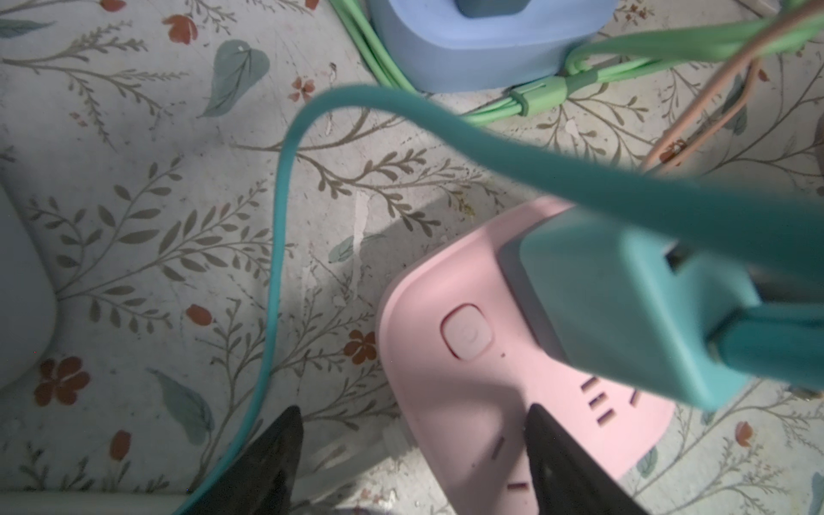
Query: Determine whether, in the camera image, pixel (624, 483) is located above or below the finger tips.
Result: below
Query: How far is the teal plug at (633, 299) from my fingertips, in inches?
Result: 2.8
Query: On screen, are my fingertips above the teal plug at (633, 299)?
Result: no
